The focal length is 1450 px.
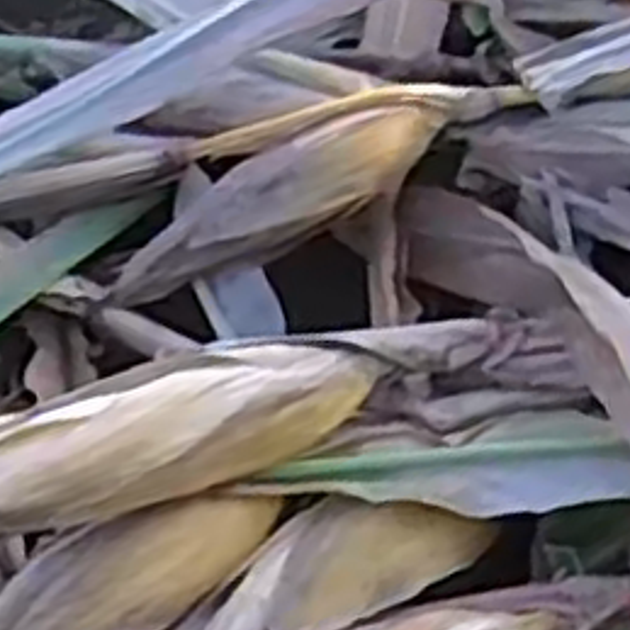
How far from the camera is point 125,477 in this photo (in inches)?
29.22

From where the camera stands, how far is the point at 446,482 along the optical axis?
77.8cm

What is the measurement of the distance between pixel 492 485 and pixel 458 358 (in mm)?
83

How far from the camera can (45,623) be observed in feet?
2.418

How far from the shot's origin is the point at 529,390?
83.9 centimetres

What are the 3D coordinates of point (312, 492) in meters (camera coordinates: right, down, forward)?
(0.000, 0.093, 0.790)

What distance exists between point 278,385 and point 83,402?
0.099 m

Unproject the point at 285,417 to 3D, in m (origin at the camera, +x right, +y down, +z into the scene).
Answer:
(-0.014, 0.052, 0.770)

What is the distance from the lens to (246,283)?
0.934m

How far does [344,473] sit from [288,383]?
0.194 ft

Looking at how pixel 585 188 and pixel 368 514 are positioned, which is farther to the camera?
pixel 585 188

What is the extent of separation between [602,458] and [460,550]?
0.089m

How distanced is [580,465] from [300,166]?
9.92 inches

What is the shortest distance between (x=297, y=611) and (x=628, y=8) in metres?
0.460

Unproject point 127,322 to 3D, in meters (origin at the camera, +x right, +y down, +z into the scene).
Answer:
(-0.117, 0.003, 0.940)

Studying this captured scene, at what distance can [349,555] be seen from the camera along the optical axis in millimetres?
759

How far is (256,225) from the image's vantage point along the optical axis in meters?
0.900

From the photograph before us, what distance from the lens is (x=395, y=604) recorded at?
0.746 meters

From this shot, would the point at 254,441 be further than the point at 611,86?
No

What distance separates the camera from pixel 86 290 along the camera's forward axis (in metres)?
0.946
